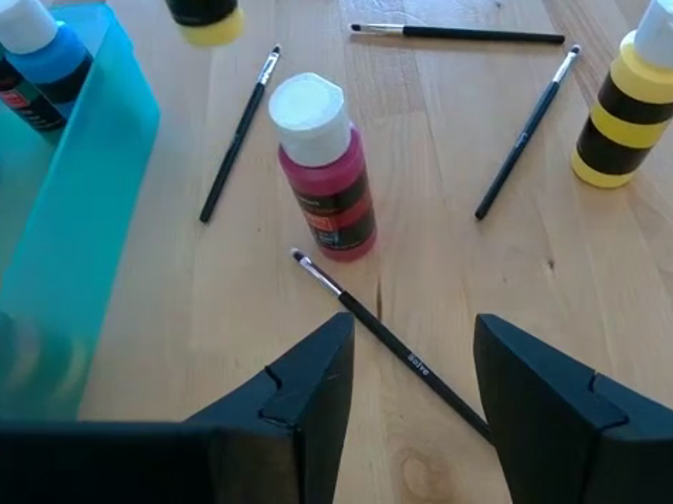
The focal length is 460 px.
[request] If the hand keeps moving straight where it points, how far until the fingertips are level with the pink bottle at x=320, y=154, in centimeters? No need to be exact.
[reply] 7 cm.
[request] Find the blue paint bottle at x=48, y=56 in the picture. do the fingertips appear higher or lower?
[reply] Lower.
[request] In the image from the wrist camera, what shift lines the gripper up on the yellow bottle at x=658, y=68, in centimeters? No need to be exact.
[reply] 10 cm to the right and 6 cm up.
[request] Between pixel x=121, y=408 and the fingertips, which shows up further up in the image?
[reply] The fingertips.
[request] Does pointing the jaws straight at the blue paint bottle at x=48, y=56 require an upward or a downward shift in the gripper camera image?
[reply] Up.
